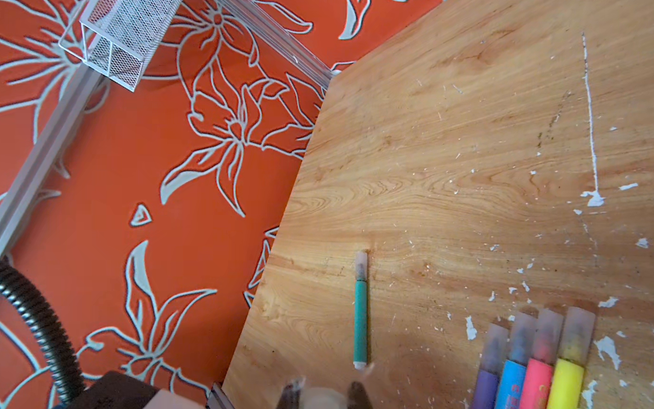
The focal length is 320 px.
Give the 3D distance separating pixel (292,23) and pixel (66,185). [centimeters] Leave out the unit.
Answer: 55.3
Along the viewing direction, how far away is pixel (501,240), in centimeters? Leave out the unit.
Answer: 30.0
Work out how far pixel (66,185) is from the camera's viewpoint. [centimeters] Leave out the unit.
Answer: 54.3
